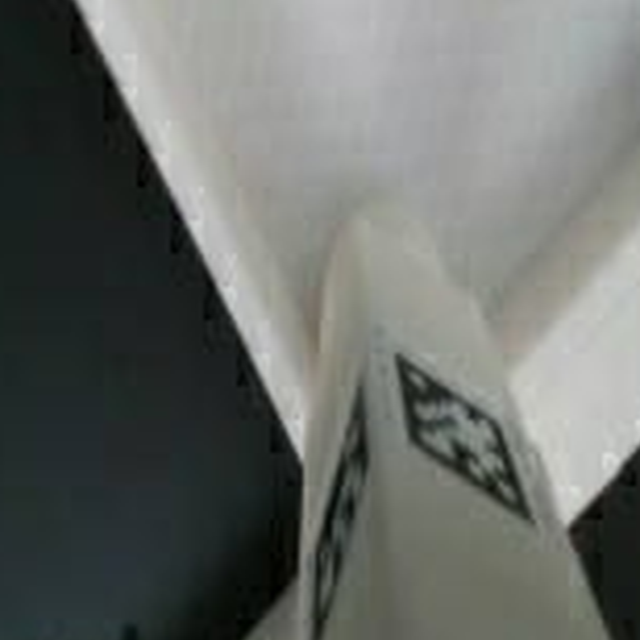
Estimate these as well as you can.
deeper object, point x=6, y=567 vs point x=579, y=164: point x=6, y=567
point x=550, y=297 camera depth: 6.3 in
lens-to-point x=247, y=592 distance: 7.9 in
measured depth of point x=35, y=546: 7.8 in
